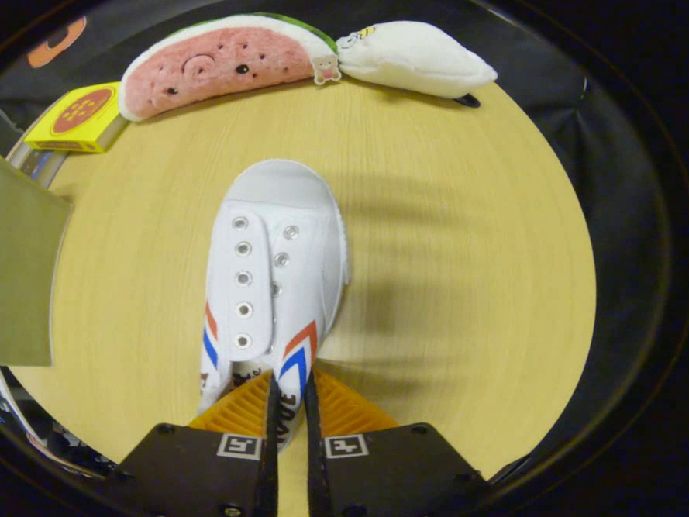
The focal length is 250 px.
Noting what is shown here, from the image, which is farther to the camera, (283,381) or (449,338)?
(449,338)

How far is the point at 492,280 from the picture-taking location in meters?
0.177

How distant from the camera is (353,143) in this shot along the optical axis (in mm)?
208

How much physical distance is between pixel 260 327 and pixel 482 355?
168 mm

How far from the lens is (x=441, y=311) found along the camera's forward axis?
0.552 feet

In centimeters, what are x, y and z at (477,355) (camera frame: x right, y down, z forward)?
(10.9, 8.4, 16.1)

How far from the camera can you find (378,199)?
18.7cm

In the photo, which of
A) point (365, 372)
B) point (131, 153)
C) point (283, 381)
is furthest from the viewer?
point (131, 153)

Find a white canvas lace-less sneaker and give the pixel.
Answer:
(271, 277)

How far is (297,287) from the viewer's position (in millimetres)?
132

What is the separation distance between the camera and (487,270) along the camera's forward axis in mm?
179

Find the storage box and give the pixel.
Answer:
[5, 268]

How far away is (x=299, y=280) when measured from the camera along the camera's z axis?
0.133 meters

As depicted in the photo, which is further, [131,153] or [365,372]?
[131,153]

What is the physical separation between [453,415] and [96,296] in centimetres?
34.5

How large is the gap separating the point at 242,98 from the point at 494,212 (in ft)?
1.073

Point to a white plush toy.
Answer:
(415, 57)

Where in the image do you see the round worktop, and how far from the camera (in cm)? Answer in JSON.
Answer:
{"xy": [454, 233], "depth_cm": 18.5}

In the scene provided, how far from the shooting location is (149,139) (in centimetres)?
21.5

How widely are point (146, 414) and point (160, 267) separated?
0.162m

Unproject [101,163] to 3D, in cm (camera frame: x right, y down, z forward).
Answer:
(-34.5, -16.8, 20.2)
